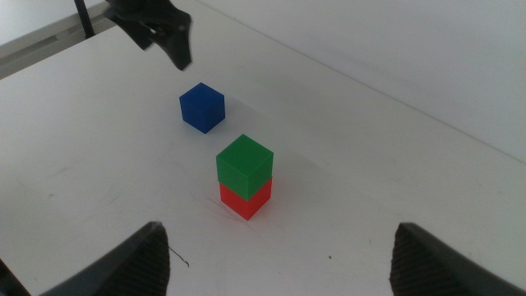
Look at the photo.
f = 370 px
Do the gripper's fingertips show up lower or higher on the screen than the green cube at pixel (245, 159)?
Lower.
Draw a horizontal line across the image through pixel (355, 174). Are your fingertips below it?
Yes.
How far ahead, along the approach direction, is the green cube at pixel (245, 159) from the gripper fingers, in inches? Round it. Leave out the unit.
12
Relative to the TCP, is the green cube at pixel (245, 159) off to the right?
No.
